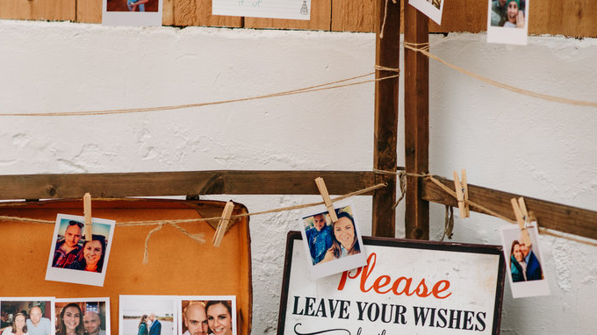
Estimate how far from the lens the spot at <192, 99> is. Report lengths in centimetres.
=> Roughly 206.7 centimetres from the viewpoint.
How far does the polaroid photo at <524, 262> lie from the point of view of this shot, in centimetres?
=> The polaroid photo at <524, 262> sits about 172.0 centimetres away.
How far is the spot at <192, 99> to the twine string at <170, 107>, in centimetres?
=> I'd say 11.4 centimetres.
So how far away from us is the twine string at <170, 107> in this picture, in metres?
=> It's about 1.962 metres away.
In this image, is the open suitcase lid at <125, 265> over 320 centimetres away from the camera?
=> No
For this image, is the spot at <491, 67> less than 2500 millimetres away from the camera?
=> Yes
